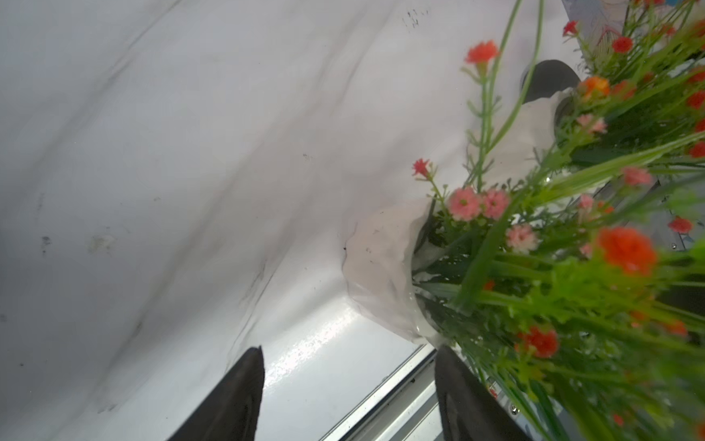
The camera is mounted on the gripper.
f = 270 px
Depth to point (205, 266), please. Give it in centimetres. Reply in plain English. Looks like 17.8 cm.
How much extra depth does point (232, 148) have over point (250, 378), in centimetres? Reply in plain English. 10.6 cm.
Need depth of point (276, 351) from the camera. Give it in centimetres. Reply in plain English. Approximately 19.2 cm.
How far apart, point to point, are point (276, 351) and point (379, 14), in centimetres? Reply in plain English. I'd say 28.4 cm.
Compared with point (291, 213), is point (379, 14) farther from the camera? yep
